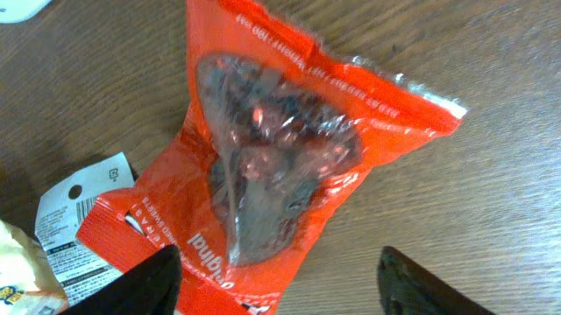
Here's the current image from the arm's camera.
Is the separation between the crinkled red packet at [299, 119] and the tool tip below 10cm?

Yes

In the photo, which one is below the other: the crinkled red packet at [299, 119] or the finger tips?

The finger tips

